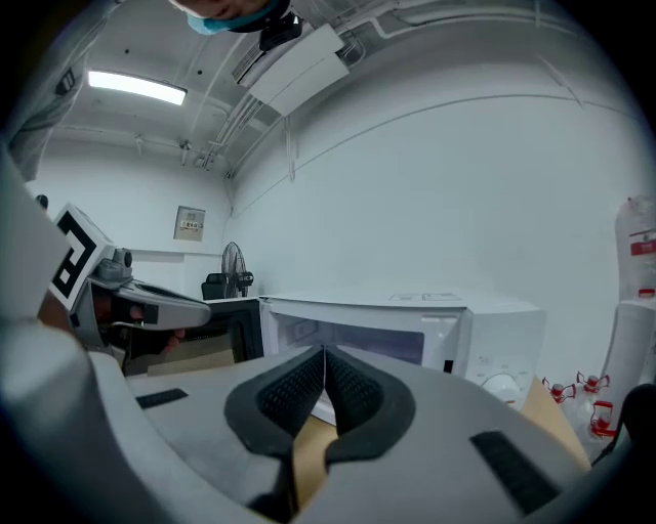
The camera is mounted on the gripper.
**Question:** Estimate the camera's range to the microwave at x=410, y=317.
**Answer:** 15.5 centimeters

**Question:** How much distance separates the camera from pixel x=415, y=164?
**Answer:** 72.3 centimeters

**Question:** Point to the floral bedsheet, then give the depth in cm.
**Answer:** There isn't a floral bedsheet in this view.

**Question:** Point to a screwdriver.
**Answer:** I don't see any screwdriver in this image.

